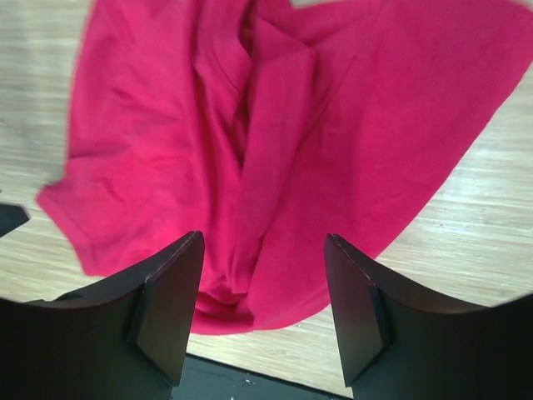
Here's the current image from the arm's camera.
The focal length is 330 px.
The distance separating the shirt at <276, 141> from the fingertips is 6.6 cm.
